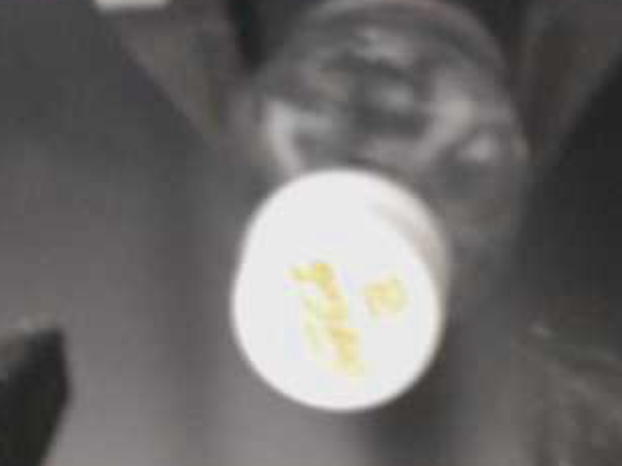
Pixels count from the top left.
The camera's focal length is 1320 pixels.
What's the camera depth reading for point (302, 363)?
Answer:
The camera is 0.204 m from point (302, 363).
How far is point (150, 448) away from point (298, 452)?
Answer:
My estimate is 0.050 m.
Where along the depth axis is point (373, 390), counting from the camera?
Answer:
Roughly 0.205 m.
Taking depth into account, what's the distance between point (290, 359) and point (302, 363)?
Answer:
Best guess: 0.002 m.
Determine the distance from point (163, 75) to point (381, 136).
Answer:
Just about 0.072 m.
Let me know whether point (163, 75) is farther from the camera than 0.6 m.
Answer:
no
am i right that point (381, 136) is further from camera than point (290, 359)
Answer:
yes
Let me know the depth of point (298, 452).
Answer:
Point (298, 452) sits about 0.431 m away.
